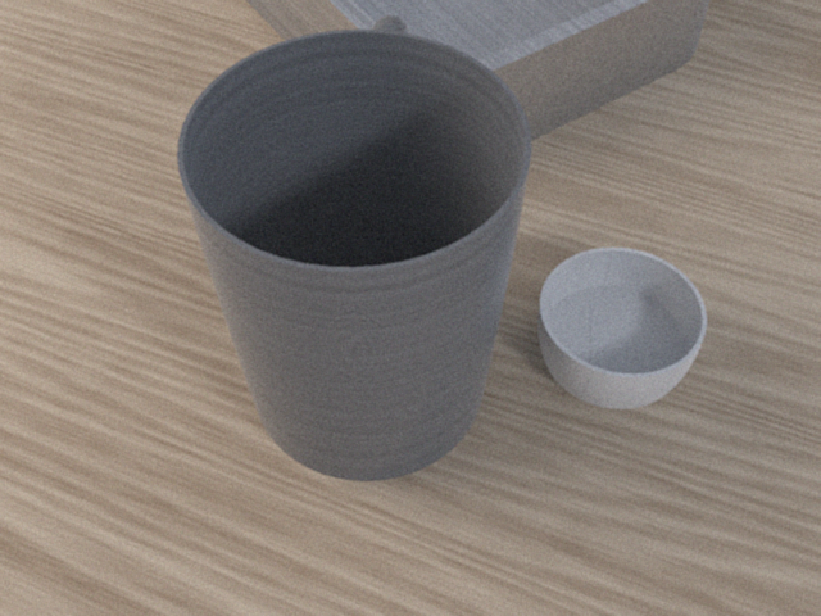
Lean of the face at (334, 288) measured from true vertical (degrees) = 2
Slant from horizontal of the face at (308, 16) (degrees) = 90
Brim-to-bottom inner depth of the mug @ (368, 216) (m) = 0.086
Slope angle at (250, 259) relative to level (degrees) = 89
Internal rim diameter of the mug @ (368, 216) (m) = 0.072
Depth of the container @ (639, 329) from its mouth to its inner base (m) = 0.014
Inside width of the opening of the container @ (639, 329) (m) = 0.043
